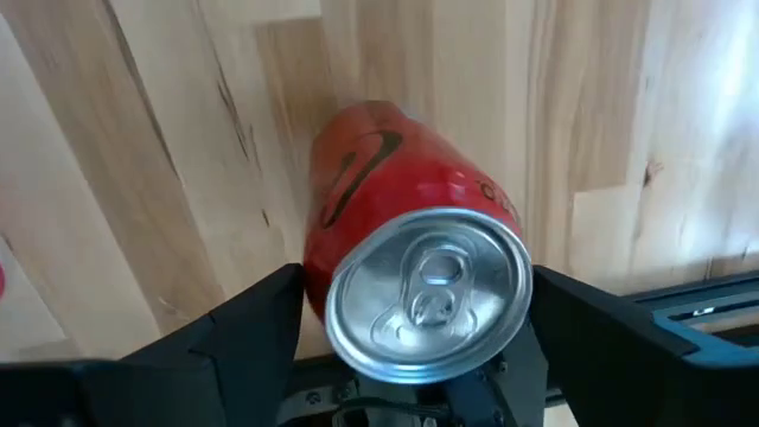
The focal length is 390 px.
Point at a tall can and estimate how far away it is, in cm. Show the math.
Location: (418, 259)
Opposite edges: (308, 236), (525, 251)
Apparent span = √((525 - 308)² + (251 - 236)²) = 218 px
Actual span ≈ 5.4 cm
Depth = focal length · actual span / apparent span = 390 · 5.4 / 218 = 9.7 cm
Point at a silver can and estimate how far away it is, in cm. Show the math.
Location: (431, 290)
Opposite edges: (327, 295), (530, 295)
Apparent span = 530 - 327 = 203 px
Actual span ≈ 5.1 cm
Depth = focal length · actual span / apparent span = 390 · 5.1 / 203 = 9.8 cm
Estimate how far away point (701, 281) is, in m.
0.269
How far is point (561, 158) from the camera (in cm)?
21.8
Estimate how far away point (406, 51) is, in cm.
18.5
